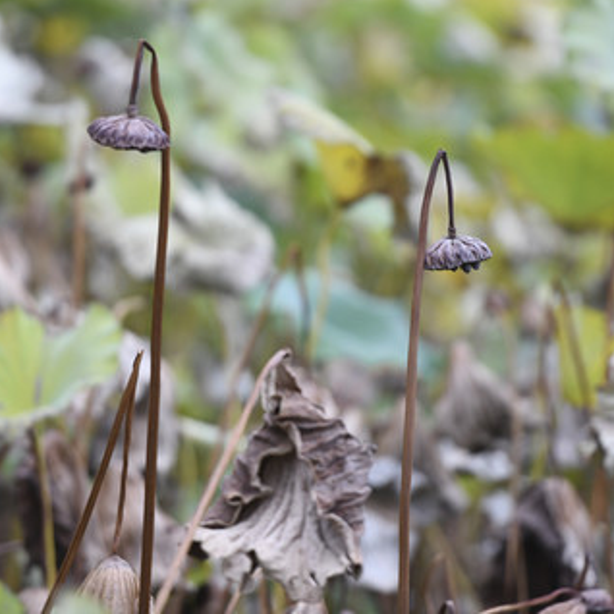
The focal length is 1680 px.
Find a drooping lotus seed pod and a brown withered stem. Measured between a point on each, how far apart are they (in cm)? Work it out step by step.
Drooping lotus seed pod: pixel (128, 132), depth ≈ 163.1 cm
Brown withered stem: pixel (124, 468), depth ≈ 173.3 cm
Difference in the image plane ≈ 33.8 cm
Depth difference = 173.3 - 163.1 = 10.2 cm
Distance = √(difference in the image plane² + depth difference²) = √(33.8² + 10.2²) = 35.3 cm
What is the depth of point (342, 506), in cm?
182.3
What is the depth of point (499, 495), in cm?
273.5
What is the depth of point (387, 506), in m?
2.38
